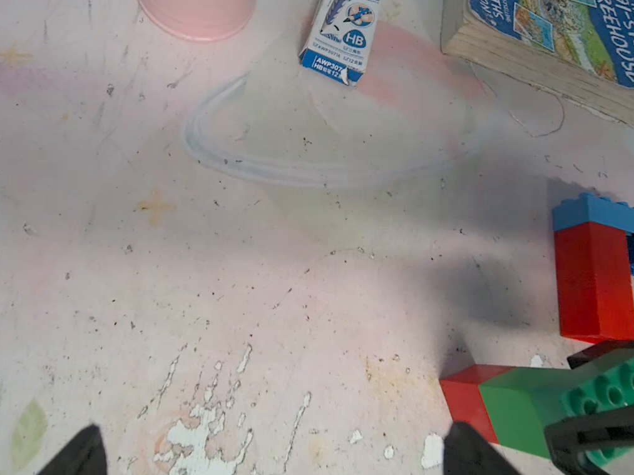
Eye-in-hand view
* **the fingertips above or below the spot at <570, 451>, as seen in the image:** above
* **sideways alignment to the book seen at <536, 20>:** right by 9 in
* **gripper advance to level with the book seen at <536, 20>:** 13 in
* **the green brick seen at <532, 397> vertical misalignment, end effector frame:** down by 4 in
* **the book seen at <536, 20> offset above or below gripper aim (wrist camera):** up by 2 in
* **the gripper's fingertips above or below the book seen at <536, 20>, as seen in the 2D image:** below
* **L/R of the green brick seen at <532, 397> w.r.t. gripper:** right
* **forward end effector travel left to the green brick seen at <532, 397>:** 3 in
